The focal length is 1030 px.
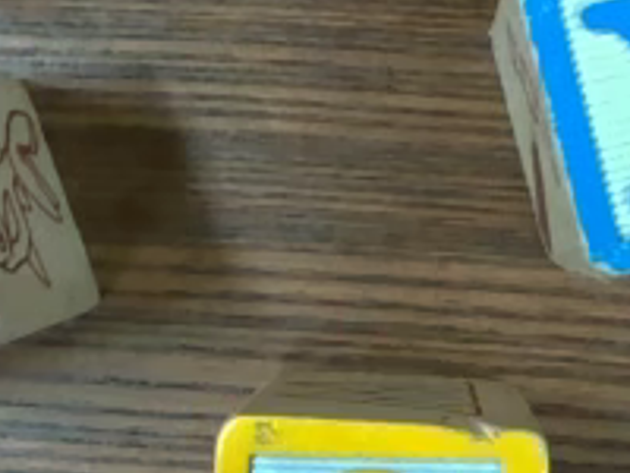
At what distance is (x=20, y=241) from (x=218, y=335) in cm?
2.8

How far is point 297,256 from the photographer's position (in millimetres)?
124

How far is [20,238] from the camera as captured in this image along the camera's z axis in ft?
0.352

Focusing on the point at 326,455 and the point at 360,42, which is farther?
the point at 360,42

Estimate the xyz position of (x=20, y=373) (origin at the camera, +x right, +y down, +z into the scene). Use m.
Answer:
(-0.036, 0.017, 0.128)

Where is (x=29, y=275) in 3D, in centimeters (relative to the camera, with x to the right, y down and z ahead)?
(-2.9, 0.4, 10.6)

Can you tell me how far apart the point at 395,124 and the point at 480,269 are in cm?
2.0

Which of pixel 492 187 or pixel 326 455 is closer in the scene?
pixel 326 455

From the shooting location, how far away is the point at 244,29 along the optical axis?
125 millimetres

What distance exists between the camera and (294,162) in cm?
12.4

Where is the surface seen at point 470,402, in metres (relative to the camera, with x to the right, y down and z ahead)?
(0.016, 0.016, 0.102)

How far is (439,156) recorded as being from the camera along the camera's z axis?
0.122 m

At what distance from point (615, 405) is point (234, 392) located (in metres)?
0.046

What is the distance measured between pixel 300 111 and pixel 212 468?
4.4 centimetres

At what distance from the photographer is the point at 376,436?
0.288ft

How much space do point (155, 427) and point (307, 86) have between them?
45mm

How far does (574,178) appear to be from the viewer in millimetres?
89

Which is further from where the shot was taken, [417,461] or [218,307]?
[218,307]

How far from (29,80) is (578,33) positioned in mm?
69

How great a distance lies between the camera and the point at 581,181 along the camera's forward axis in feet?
0.291

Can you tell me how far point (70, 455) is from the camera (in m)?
0.127
